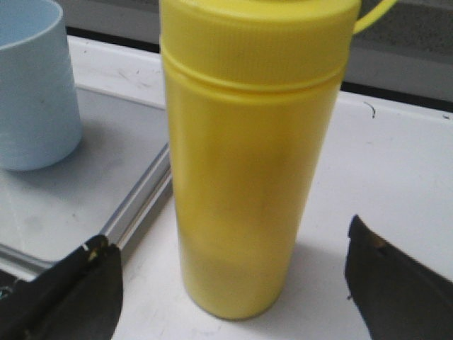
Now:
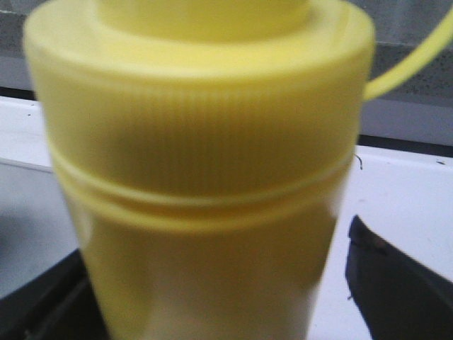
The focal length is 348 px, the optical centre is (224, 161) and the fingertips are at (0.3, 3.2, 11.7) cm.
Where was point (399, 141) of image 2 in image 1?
[415, 96]
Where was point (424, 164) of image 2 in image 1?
[430, 118]
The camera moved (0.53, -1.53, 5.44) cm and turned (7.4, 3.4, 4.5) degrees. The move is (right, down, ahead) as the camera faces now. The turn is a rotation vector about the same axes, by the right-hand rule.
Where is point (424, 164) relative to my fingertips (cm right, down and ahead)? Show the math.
Same point in image 1: (430, 118)
Lens distortion: small
With the camera's turn undone = (430, 118) rotated by (-7.4, -3.4, -4.5) degrees = (399, 149)
Shift in x = 399 − 424 = -25 px
Pixels from centre = 399 − 224 = 175 px
Depth = (focal length × move right − pixels from centre × move ahead) / shift = (348 × 0.53 − 175 × 5.44) / (-25) = (184.44 − 952) / (-25) = -767.56 / (-25) = 30.7 cm
Right of the camera = (x − centre x) × depth / focal length = (424 − 224) × 30.7 / 348 = 17.6 cm
Down from the camera = (y − centre y) × depth / focal length = (164 − 161) × 30.7 / 348 = 0.3 cm
From the fingertips = (right, down, depth) − fingertips = (17.6, 0.3, 30.7) − (0.3, 3.2, 11.7) = (17.3, -2.9, 19.0) cm
Between the fingers? no
